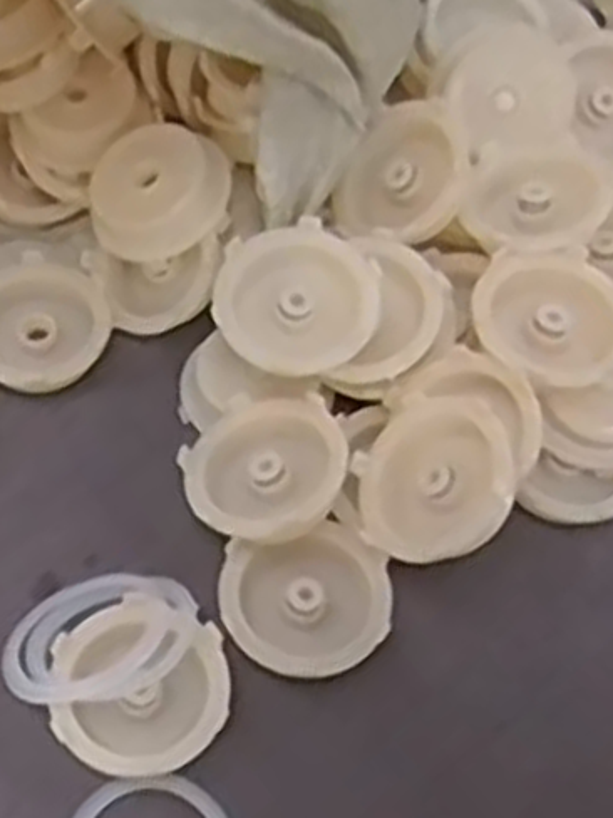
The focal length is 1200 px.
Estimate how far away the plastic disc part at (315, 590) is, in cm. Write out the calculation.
Opposite edges: (218, 599), (392, 599)
True size ≈ 5.6 cm
Size in pixels = 392 - 218 = 174 px
Distance from the camera = focal length * true size / size in pixels = 1200 * 5.6 / 174 = 38.6 cm
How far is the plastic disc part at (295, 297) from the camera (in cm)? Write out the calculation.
Opposite edges: (212, 297), (380, 297)
True size ≈ 5.6 cm
Size in pixels = 380 - 212 = 168 px
Distance from the camera = focal length * true size / size in pixels = 1200 * 5.6 / 168 = 40.0 cm
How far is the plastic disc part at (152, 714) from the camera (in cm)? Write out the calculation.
Opposite edges: (138, 594), (138, 777)
True size ≈ 5.6 cm
Size in pixels = 777 - 594 = 183 px
Distance from the camera = focal length * true size / size in pixels = 1200 * 5.6 / 183 = 36.7 cm
